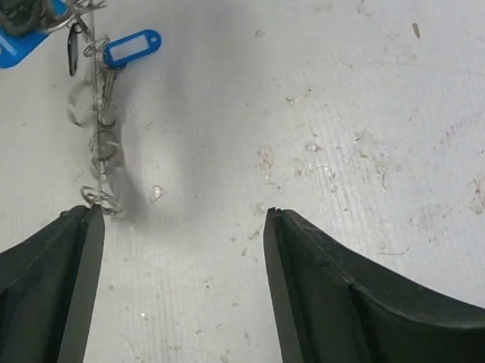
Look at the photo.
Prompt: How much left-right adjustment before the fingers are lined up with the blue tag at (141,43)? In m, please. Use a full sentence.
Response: Laterally, the blue tag at (141,43) lies away from the gripper tips by 0.037 meters to the left.

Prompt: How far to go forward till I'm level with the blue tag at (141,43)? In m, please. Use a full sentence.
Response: The along-axis distance from the fingertips to the blue tag at (141,43) works out to 0.236 meters.

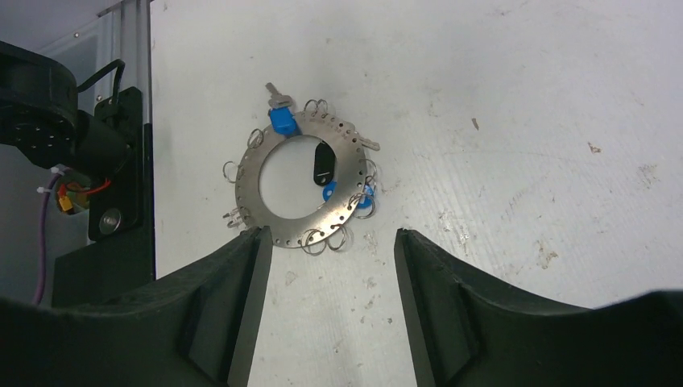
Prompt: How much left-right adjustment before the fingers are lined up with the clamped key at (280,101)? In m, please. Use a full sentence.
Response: Laterally, the clamped key at (280,101) lies away from the gripper tips by 0.061 meters to the left.

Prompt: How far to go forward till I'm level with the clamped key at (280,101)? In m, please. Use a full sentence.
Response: The along-axis distance from the fingertips to the clamped key at (280,101) works out to 0.243 meters.

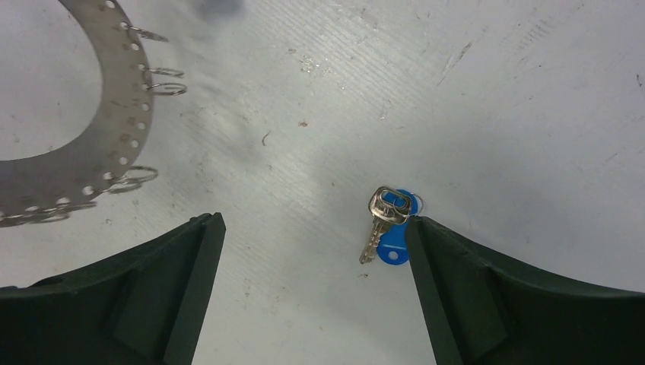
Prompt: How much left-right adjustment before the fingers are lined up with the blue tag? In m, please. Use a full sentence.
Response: Laterally, the blue tag lies away from the gripper tips by 0.049 meters to the right.

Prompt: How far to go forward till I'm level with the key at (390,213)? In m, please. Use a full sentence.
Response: The along-axis distance from the fingertips to the key at (390,213) works out to 0.035 meters.

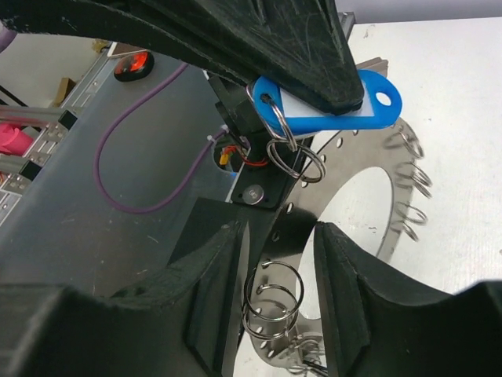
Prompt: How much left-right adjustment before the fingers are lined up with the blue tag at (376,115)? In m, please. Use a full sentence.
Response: Laterally, the blue tag at (376,115) lies away from the gripper tips by 0.031 meters to the right.

